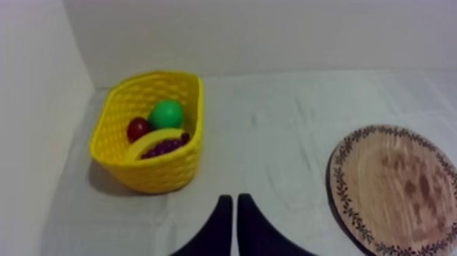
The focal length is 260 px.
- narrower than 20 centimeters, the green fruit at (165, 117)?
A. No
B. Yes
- B
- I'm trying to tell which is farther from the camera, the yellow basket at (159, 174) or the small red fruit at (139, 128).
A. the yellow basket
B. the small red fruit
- B
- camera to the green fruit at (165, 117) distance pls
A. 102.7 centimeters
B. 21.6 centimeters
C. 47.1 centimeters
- C
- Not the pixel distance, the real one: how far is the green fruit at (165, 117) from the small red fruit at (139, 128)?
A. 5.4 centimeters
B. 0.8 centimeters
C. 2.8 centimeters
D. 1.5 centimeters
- A
